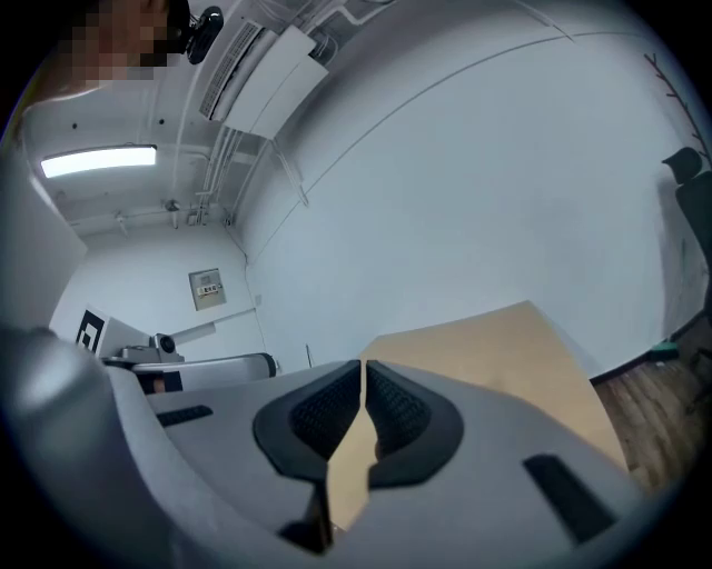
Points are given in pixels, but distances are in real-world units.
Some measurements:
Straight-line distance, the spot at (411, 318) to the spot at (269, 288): 70.9 inches.
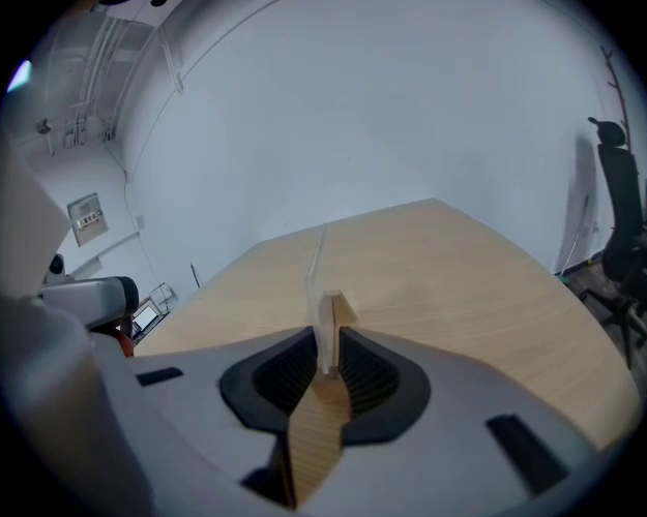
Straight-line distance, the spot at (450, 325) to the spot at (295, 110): 34.8 inches.
